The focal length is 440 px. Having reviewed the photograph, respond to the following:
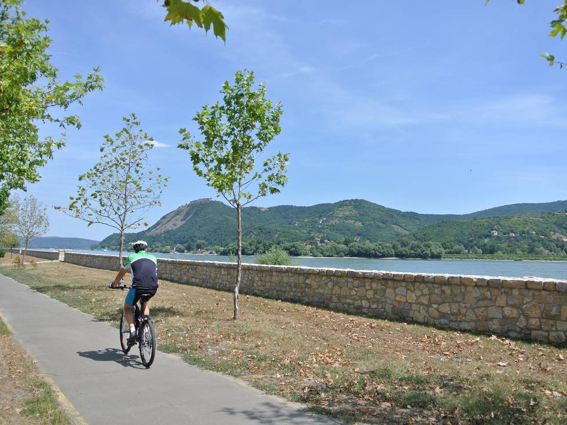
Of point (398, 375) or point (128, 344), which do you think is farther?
point (128, 344)

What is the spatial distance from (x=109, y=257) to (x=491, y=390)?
107 feet

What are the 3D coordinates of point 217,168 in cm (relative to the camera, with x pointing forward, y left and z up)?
(1158, 174, 116)

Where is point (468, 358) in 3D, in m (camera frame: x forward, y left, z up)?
(7.05, -3.02, -2.38)

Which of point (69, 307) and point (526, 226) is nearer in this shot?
point (69, 307)

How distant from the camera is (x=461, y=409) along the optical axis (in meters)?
4.55

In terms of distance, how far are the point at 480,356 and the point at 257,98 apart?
7953 mm

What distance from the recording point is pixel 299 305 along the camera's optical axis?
542 inches

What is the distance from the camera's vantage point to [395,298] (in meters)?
11.3

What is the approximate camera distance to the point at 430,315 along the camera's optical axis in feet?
33.9

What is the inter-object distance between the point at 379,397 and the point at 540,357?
3.73 meters

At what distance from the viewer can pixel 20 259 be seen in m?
34.0

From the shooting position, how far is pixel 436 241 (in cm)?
5419

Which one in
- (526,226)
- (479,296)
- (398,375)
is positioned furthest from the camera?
(526,226)

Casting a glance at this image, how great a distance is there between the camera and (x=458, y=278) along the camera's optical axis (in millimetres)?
9782

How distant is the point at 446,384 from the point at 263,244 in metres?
35.7

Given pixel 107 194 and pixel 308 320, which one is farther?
pixel 107 194

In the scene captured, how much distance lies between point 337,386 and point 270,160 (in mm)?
7493

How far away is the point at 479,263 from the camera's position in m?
37.5

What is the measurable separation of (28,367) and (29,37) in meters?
6.96

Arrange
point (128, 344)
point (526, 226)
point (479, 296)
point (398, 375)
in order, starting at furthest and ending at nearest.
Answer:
point (526, 226), point (479, 296), point (128, 344), point (398, 375)

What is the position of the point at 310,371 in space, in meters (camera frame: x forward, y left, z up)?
(6.15, -0.38, -2.25)

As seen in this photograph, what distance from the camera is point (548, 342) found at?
8.11 m
